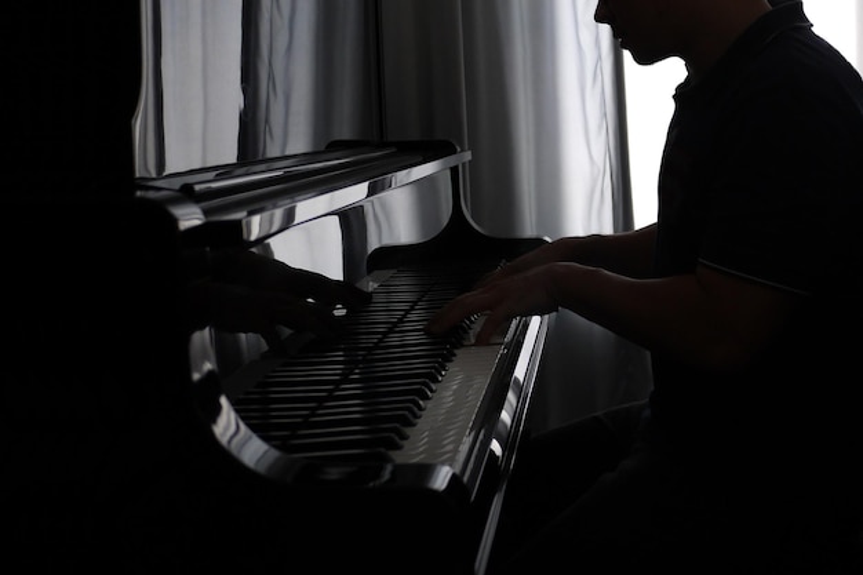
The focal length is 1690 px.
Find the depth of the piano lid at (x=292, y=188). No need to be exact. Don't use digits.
Two hundred twenty-six centimetres
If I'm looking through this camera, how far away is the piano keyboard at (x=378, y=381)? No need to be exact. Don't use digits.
Two hundred thirty-eight centimetres
